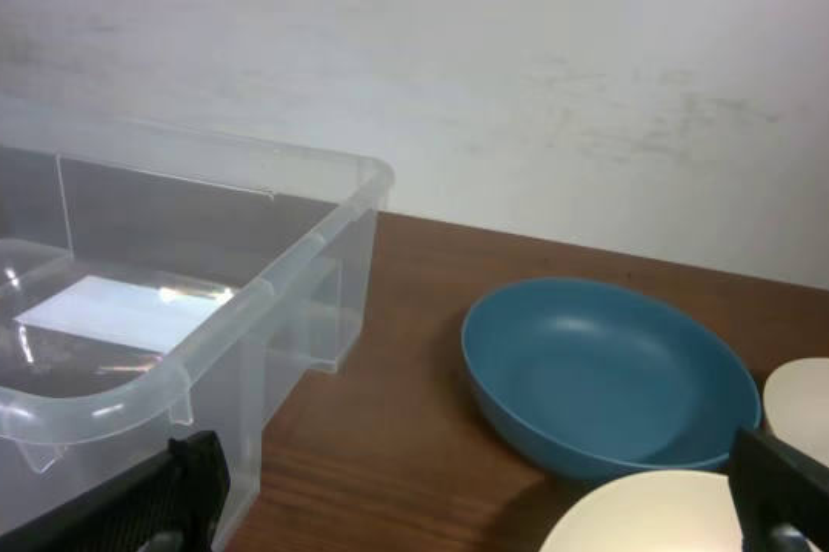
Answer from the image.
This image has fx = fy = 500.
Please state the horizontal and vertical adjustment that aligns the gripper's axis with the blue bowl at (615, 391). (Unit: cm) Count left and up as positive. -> -11.2, -16.6
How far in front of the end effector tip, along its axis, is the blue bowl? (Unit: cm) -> 23.6
